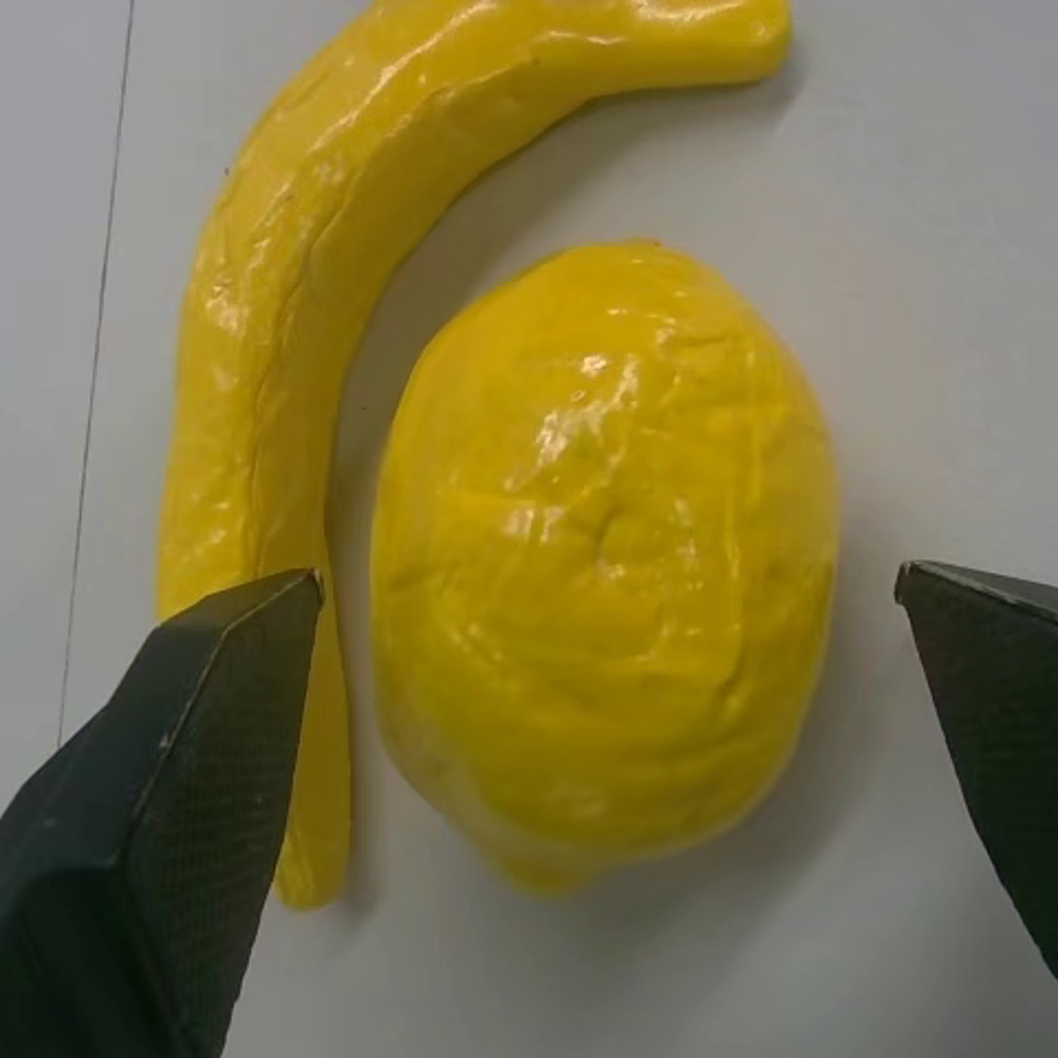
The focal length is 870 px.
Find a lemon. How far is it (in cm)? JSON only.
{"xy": [602, 565], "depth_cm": 7.6}
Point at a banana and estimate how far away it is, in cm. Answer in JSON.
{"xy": [360, 223], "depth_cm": 12.6}
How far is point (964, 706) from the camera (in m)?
0.081
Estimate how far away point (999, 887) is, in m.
0.084
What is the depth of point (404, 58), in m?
0.119
